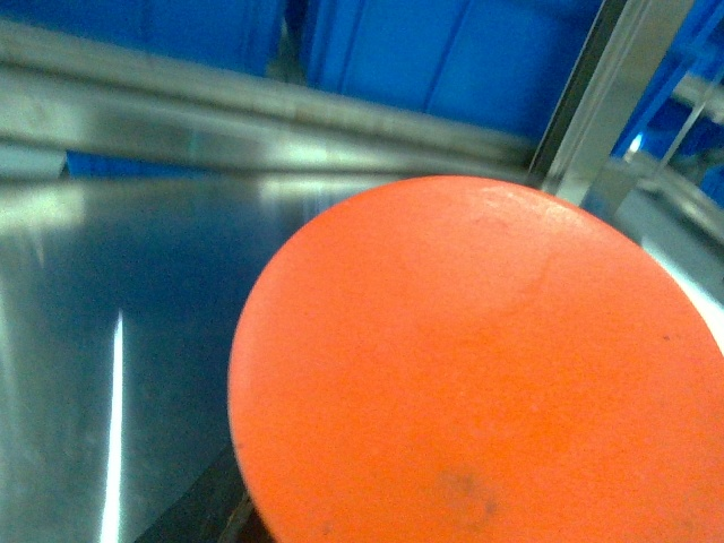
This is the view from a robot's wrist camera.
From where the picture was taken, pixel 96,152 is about 404 millimetres away.
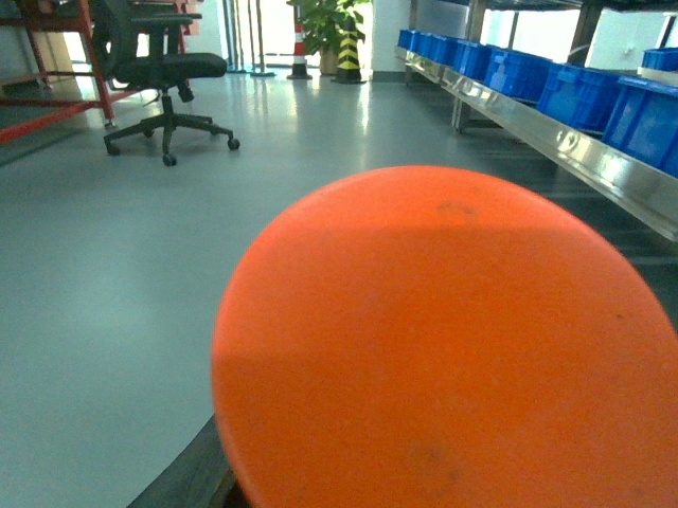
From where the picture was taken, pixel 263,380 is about 65 millimetres away.
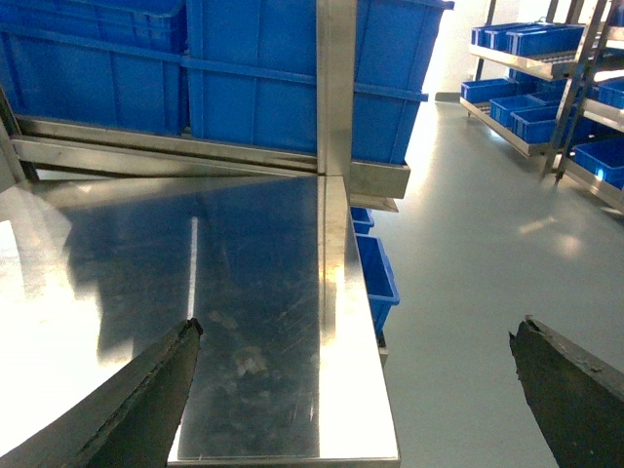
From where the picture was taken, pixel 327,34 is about 631 millimetres away.
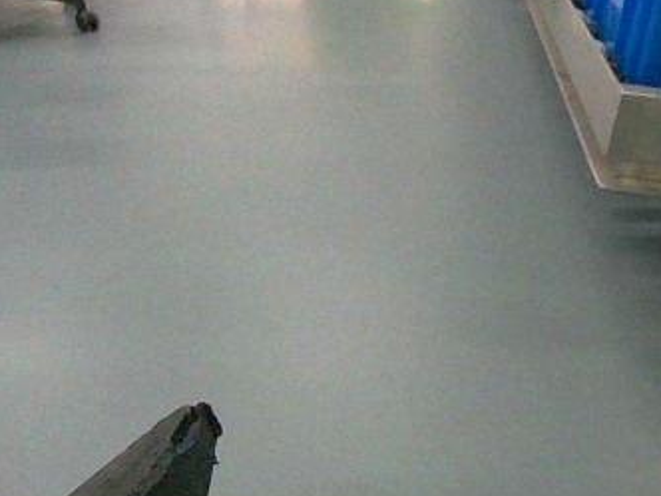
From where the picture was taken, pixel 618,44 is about 837 millimetres away.
